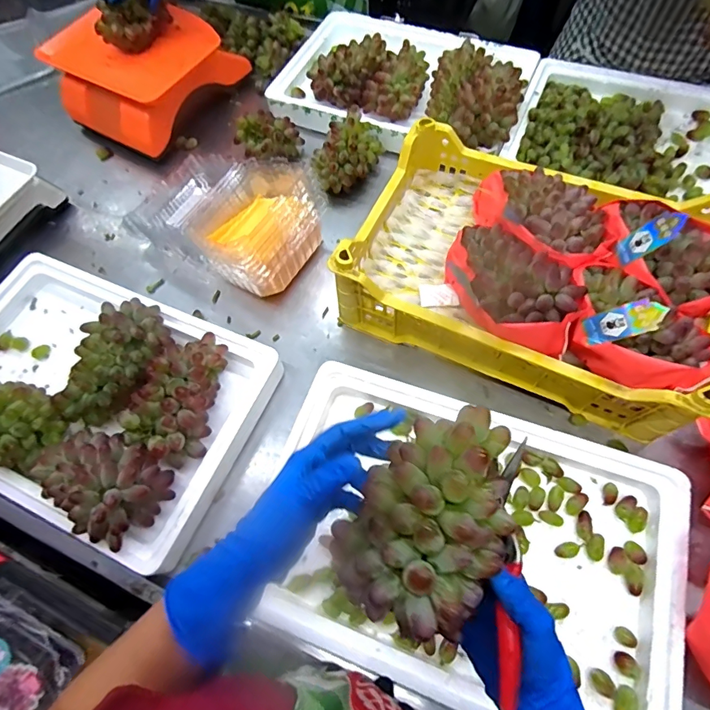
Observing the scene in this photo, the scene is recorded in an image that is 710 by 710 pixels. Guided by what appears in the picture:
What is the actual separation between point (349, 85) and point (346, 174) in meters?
0.19

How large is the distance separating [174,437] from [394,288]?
1.130ft

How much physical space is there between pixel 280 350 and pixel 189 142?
0.47 metres

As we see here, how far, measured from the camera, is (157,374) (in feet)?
1.71

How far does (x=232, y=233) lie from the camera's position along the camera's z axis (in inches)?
26.33

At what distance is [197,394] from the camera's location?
52.0cm

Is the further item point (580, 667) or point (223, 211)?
point (223, 211)

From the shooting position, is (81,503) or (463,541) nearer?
(463,541)

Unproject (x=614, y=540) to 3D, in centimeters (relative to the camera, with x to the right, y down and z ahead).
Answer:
(28.9, 20.7, 48.5)

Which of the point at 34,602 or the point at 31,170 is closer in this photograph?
the point at 34,602

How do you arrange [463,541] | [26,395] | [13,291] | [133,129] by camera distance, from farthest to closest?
[133,129]
[13,291]
[26,395]
[463,541]

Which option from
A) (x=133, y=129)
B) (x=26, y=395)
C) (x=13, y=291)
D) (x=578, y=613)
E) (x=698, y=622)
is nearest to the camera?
(x=698, y=622)

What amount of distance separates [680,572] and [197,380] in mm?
566

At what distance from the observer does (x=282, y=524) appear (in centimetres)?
30.3

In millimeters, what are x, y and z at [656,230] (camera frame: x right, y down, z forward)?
(349, -144, 503)

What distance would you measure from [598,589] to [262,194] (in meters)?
0.70

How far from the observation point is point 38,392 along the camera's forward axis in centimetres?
55.1

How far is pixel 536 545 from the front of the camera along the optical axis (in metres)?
0.49

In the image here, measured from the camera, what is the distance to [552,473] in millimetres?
520

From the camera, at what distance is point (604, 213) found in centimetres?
55.7

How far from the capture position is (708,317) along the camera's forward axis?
1.670 feet

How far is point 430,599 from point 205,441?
372mm

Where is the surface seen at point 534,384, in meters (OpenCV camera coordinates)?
(0.234, 0.039, 0.566)
